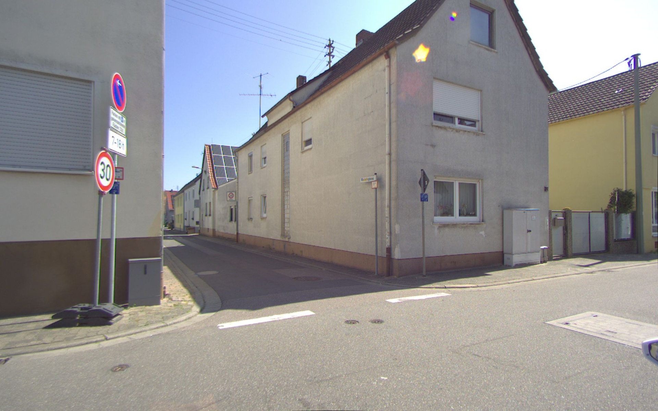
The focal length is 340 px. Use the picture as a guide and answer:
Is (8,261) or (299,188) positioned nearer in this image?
(8,261)

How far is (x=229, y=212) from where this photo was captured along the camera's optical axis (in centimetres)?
2667

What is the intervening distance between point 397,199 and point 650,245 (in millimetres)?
15521

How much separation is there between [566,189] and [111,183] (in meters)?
20.6

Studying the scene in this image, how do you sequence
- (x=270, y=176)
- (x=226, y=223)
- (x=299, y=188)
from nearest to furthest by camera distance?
(x=299, y=188), (x=270, y=176), (x=226, y=223)

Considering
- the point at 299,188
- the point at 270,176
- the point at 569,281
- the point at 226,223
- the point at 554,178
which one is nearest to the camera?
the point at 569,281

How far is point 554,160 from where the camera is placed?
18723mm

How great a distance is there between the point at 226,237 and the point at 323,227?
52.8 ft

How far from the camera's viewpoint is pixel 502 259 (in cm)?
1077

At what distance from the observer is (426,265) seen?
941cm

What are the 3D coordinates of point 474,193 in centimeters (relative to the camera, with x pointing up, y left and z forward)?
(43, -447, 1057)

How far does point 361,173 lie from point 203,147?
2870 cm

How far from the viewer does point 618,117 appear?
1611 centimetres

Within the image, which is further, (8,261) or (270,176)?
(270,176)

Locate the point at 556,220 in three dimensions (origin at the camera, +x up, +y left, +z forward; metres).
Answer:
(-0.43, -8.40, 12.58)

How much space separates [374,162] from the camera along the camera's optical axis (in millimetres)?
9569

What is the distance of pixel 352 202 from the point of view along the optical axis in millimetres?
10618

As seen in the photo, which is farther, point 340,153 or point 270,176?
point 270,176

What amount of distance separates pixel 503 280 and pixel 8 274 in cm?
955

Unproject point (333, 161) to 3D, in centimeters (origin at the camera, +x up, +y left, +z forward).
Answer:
(152, -8, 1156)

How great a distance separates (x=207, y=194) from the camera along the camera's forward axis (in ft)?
110

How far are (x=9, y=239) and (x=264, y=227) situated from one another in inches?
508

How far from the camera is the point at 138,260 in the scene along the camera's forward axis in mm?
5824
